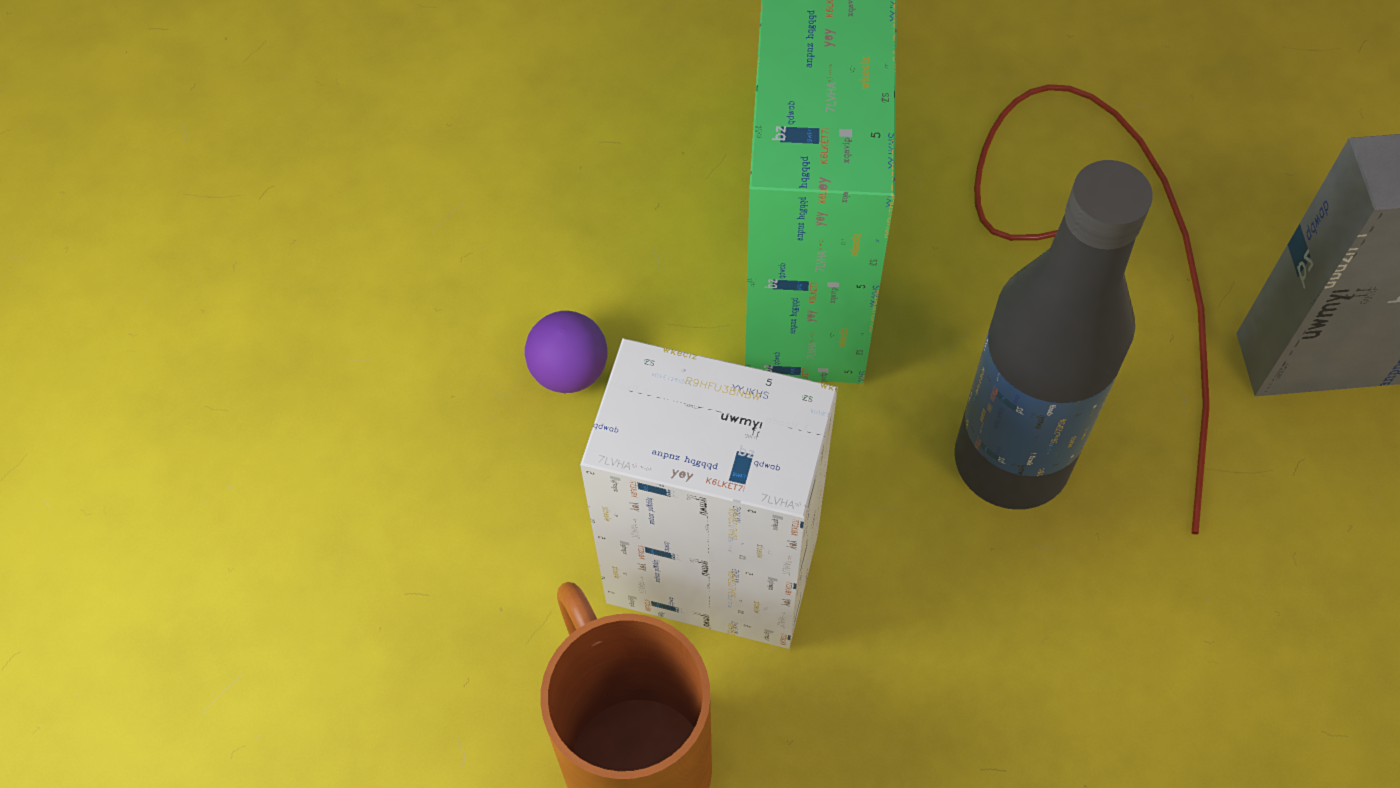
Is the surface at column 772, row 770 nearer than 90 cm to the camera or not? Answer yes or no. yes
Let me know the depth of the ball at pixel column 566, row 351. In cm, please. 78.3 cm
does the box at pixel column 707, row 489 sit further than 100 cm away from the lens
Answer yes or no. no
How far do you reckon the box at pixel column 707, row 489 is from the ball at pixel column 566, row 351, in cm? 19.1 cm
